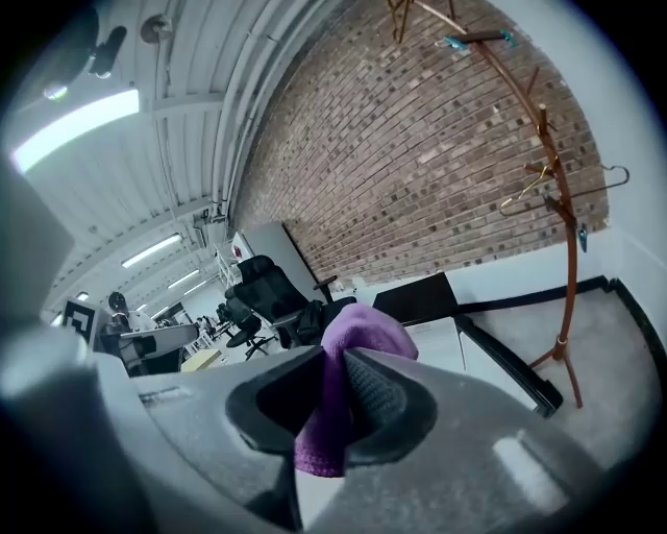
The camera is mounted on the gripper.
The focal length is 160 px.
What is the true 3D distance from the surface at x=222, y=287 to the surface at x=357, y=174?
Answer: Roughly 5057 mm in a straight line.
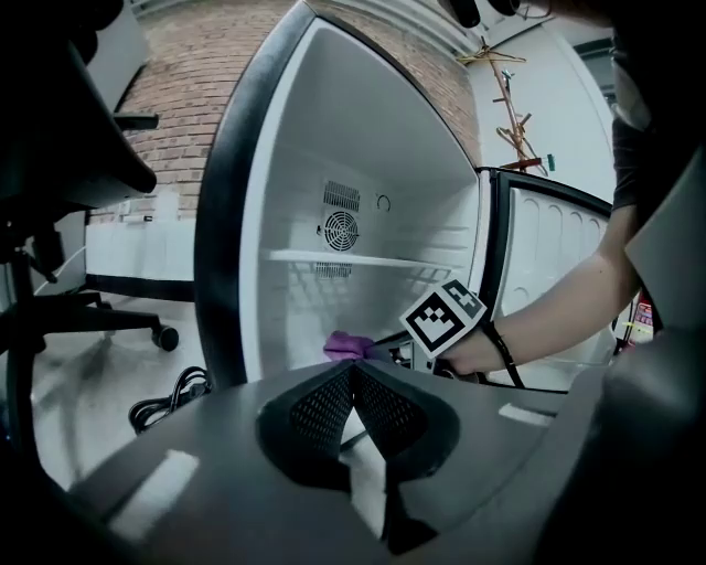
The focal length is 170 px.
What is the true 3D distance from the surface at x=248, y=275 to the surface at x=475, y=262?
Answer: Roughly 368 mm in a straight line.
